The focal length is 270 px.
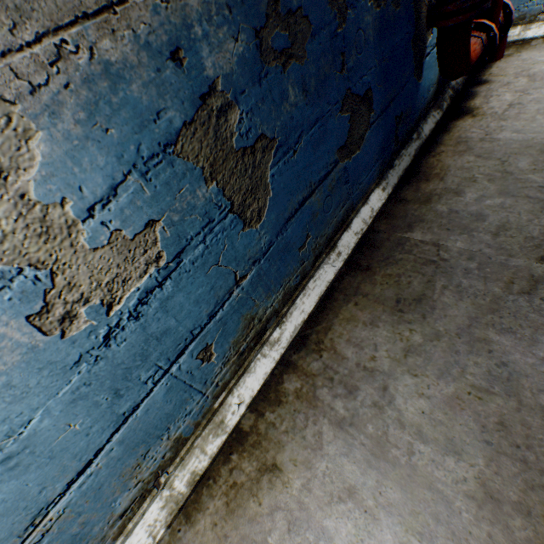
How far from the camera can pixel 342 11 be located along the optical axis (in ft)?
4.31

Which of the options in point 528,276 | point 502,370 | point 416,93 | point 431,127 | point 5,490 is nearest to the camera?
point 5,490

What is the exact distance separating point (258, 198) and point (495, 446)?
56.8 inches

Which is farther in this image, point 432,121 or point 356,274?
point 432,121

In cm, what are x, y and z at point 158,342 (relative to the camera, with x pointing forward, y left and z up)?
(107, 45, -28)

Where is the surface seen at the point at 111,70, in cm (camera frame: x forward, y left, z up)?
(71, 42, 53)

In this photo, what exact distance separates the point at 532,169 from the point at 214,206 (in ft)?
7.52

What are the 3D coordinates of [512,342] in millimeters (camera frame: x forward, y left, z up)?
(1320, -1166, -345)

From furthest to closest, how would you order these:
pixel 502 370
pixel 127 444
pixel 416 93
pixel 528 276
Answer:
pixel 416 93 > pixel 528 276 > pixel 502 370 > pixel 127 444

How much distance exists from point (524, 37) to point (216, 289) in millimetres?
4527

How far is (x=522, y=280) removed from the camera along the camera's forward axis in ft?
4.88

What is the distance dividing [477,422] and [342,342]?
68 cm

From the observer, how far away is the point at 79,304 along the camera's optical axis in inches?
32.2

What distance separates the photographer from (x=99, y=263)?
2.71 feet

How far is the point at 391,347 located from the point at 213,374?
96 cm

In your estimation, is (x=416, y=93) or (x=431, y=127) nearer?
(x=416, y=93)

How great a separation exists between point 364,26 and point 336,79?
1.19 ft

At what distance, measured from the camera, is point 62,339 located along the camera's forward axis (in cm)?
81

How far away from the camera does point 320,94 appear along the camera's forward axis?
53.7 inches

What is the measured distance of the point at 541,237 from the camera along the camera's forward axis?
1601 millimetres

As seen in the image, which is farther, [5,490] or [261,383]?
[261,383]

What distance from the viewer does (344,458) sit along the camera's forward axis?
4.12ft

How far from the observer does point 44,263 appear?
2.38ft
